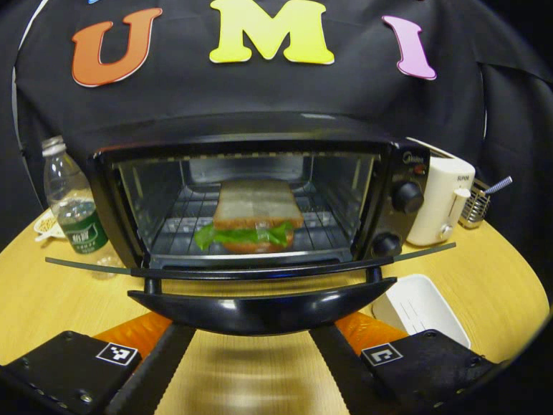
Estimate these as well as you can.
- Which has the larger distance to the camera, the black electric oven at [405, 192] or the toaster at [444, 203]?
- the toaster
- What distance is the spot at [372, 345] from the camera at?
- About 81 millimeters.
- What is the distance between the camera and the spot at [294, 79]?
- About 491 millimeters.
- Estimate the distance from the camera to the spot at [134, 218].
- I'd estimate 204 millimeters.
